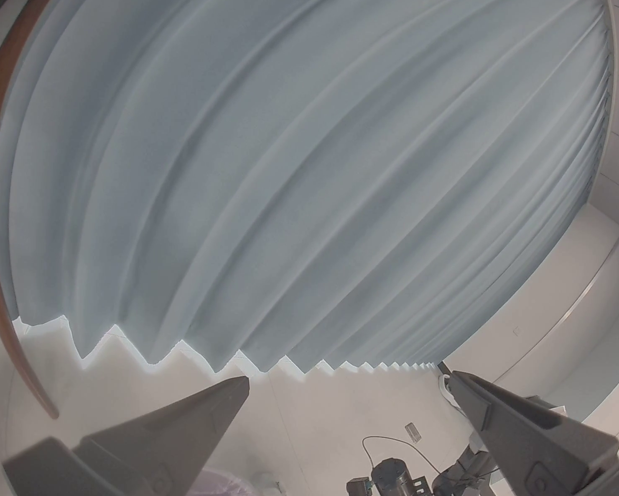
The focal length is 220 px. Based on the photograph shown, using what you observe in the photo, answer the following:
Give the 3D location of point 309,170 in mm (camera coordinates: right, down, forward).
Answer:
(-3, -157, 437)

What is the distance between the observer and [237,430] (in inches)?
19.39

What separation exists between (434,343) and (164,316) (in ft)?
5.568

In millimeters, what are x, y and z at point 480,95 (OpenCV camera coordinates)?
(439, -435, 413)

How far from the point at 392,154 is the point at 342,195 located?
0.129 meters

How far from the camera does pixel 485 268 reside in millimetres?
938

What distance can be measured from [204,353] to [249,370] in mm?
187

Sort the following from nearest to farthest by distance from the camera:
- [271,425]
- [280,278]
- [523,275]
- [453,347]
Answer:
[280,278] → [271,425] → [523,275] → [453,347]

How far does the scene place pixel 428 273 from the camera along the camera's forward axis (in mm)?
770

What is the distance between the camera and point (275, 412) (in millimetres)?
616

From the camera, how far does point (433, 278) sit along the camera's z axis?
2.535ft

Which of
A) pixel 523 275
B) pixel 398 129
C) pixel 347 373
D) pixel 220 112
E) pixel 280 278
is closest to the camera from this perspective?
pixel 220 112

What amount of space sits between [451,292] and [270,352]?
91.1cm

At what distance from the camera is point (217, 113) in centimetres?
32.6

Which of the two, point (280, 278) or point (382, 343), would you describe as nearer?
point (280, 278)

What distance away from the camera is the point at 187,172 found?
35.7cm

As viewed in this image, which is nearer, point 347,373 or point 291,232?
point 291,232

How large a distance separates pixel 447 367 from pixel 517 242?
67.29 inches

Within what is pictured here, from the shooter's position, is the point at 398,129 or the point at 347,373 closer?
the point at 398,129

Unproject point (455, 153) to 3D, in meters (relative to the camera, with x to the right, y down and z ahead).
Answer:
(0.360, -0.253, 0.456)

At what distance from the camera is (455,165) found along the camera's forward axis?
0.458m

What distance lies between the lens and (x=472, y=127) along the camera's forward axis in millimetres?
435

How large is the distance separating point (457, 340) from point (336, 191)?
201.9cm
